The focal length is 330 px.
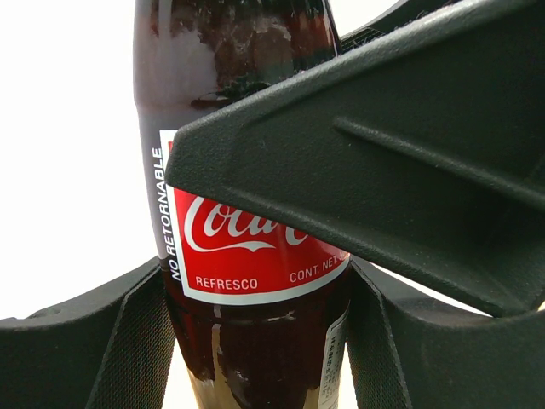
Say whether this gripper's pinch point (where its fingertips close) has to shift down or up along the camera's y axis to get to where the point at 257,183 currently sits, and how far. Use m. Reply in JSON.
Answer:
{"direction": "up", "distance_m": 0.024}

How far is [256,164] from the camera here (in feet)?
0.22

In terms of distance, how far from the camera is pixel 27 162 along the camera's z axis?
1.140 ft

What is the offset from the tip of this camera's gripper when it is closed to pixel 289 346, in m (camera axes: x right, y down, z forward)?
(0.011, 0.019, -0.058)

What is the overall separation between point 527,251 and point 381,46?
49mm

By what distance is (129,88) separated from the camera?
38.8cm

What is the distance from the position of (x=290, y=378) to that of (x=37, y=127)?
385mm

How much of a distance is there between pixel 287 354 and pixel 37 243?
37.2cm

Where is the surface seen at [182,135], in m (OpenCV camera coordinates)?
(-0.018, -0.015, 0.066)

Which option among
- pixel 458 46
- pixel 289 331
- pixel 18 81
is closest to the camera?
pixel 458 46

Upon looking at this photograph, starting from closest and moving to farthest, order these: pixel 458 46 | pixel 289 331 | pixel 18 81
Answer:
pixel 458 46 → pixel 289 331 → pixel 18 81

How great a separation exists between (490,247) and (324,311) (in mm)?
46

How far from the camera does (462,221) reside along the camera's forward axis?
7.0 centimetres

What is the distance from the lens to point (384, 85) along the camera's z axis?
0.06m

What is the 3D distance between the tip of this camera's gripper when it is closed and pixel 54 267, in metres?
0.33

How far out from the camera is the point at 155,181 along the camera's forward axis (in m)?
0.09

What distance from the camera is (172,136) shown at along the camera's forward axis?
0.261 feet

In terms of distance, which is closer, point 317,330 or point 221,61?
point 221,61

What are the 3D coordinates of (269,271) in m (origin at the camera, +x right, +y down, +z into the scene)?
(-0.001, 0.016, 0.084)

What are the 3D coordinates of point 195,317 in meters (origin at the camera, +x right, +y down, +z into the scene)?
(-0.022, 0.030, 0.092)

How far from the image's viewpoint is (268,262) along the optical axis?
3.28 inches

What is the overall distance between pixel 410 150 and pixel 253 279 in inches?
1.88

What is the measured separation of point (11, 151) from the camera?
0.34 meters

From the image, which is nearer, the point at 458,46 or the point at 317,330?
the point at 458,46

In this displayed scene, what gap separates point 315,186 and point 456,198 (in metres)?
0.03

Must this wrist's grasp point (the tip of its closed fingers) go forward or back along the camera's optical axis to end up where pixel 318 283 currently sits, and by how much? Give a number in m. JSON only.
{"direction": "back", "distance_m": 0.059}

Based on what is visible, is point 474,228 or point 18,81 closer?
point 474,228
